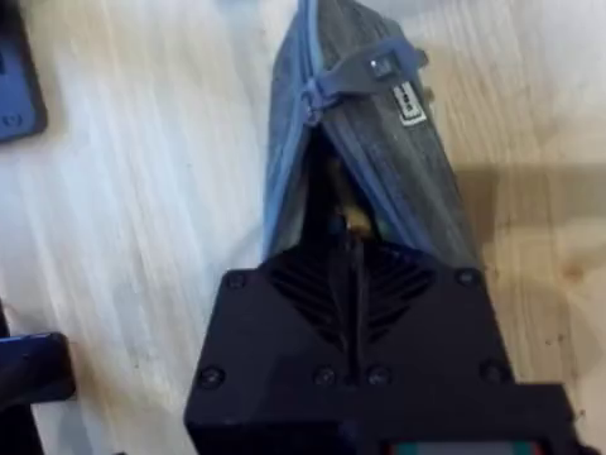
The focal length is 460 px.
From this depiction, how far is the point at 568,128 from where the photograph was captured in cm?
23.5

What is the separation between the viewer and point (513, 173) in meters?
0.243

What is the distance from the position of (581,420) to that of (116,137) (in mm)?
319

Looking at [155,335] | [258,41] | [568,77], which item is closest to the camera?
[568,77]

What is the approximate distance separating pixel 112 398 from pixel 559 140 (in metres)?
0.311

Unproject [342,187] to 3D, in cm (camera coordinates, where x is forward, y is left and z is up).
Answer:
(19.2, -1.7, 1.7)

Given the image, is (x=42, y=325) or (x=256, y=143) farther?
(x=42, y=325)

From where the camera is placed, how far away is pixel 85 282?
12.12 inches

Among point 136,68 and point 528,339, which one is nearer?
point 528,339

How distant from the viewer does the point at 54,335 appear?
31.1 centimetres

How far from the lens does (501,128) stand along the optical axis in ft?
0.797

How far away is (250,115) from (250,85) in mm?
18

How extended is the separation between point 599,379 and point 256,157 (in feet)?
0.753

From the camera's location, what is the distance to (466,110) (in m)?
0.247

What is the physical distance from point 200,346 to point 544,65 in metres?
0.257

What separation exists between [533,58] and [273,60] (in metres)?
0.145

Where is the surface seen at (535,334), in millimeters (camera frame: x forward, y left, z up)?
(246, -129, -59)

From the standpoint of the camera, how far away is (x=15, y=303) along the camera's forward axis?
0.320 m

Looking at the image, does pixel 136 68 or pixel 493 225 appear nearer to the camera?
pixel 493 225

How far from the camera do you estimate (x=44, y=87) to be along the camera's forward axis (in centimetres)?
30.5

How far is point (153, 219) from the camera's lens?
0.294 m

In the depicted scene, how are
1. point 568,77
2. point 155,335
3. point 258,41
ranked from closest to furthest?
point 568,77
point 258,41
point 155,335

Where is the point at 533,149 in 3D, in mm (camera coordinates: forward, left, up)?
(240, -125, 42)
